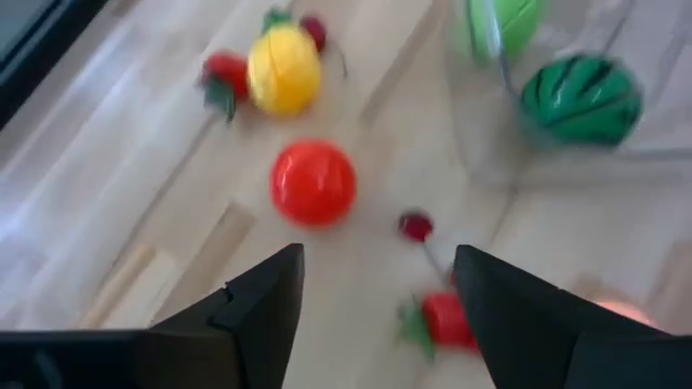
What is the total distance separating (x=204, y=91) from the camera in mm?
259

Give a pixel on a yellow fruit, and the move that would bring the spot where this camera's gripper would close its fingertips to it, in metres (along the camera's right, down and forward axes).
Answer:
[283,69], offset (-0.050, -0.098, 0.104)

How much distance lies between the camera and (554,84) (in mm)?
196

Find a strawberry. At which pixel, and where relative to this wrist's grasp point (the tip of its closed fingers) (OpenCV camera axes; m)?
(446, 320), offset (0.046, 0.052, 0.093)

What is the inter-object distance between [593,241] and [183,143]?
288 mm

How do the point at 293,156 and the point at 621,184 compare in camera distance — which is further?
the point at 621,184

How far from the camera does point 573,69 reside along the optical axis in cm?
19.2

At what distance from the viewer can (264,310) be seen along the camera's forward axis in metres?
0.07

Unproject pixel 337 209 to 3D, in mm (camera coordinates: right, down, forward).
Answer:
(-6, 6, 206)

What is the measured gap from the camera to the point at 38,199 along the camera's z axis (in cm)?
24.7

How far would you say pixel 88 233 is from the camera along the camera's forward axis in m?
0.24

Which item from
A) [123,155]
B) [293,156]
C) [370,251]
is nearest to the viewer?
[293,156]

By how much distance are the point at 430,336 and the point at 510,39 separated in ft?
0.63

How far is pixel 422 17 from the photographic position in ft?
0.87

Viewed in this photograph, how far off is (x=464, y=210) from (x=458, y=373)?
102 mm

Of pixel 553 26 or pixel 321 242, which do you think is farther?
pixel 553 26

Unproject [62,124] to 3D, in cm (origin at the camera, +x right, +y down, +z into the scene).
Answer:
(-21.4, -5.5, 25.9)

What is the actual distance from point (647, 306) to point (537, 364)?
21.3 cm

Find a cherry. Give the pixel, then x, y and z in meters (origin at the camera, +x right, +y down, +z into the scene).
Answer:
(416, 226), at (0.042, 0.017, 0.218)

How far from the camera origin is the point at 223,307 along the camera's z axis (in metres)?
0.07

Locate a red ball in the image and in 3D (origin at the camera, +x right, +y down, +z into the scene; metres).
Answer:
(311,183), at (-0.021, -0.009, 0.201)
